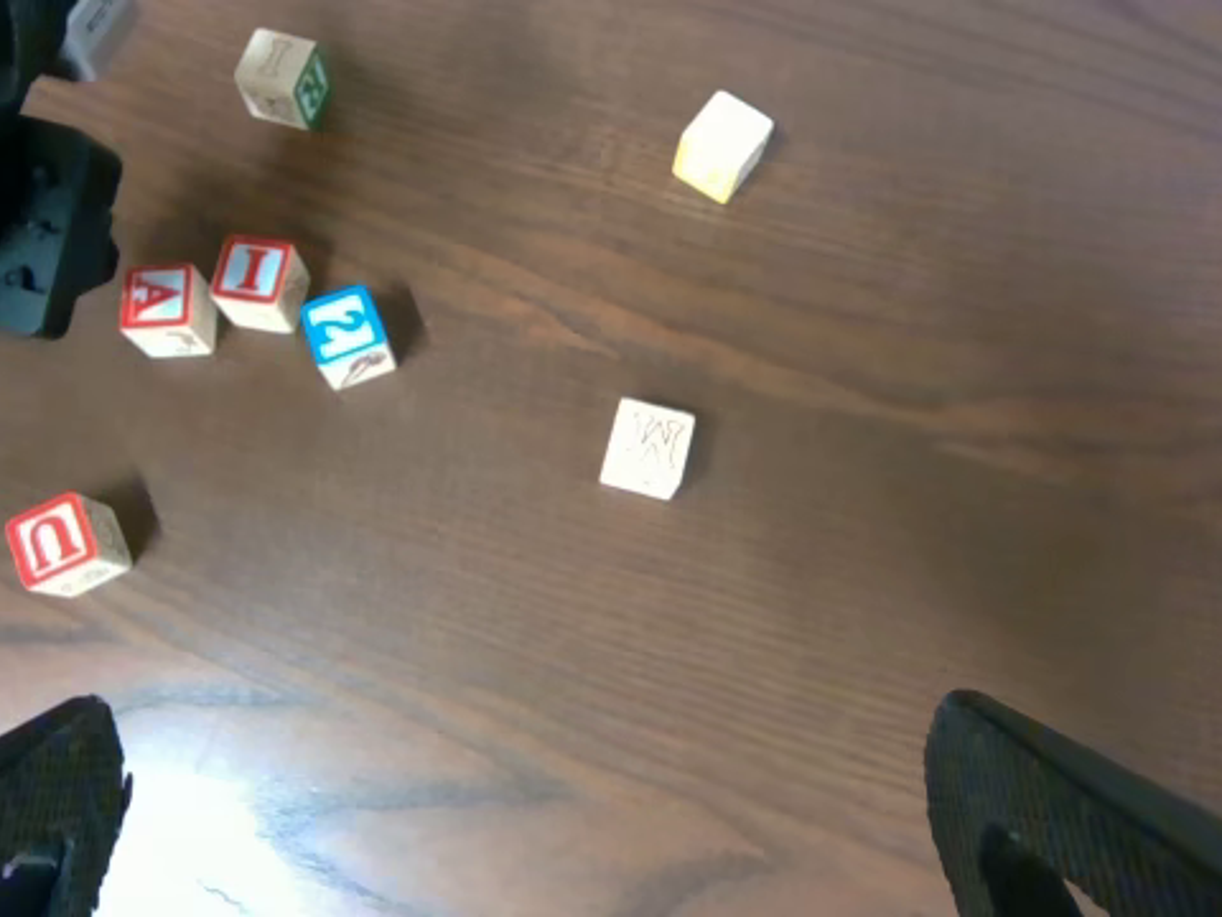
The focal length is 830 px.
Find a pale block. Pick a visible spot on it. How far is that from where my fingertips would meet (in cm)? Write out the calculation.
Where the fingertips would meet: pixel (509, 758), depth ≈ 9.5 cm
Pale block: pixel (647, 457), depth ≈ 32.4 cm
Ahead = object depth − fingertip depth = 32.4 − 9.5 = 22.9 cm
Right of the fingertips ≈ 5.4 cm
Down from the fingertips ≈ -3.4 cm
Total distance = √(ahead² + right² + down²) = √(22.9² + 5.4² + (-3.4)²) = 23.8 cm
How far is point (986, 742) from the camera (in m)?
0.080
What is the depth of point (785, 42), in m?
0.410
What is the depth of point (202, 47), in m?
0.419
